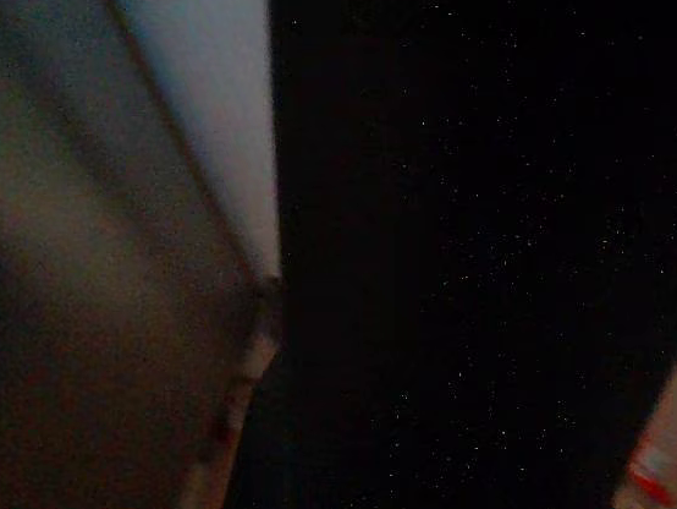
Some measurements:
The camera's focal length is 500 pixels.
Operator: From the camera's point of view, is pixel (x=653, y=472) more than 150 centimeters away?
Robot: nope
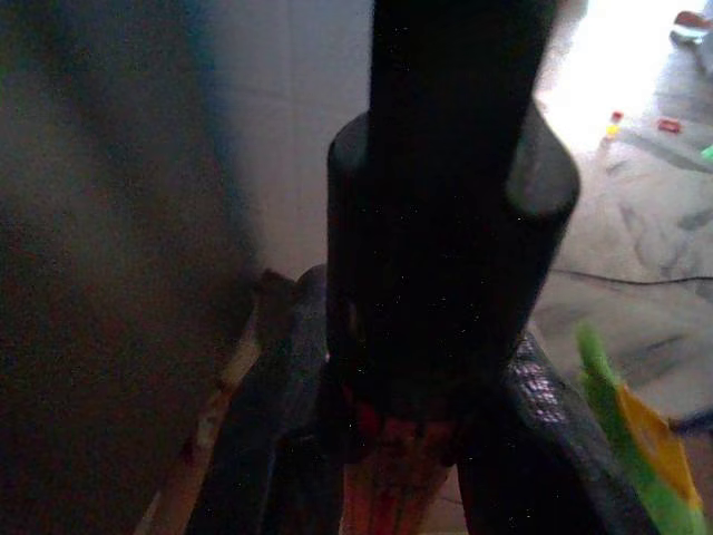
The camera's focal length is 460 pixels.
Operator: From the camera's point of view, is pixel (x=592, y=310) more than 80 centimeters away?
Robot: yep
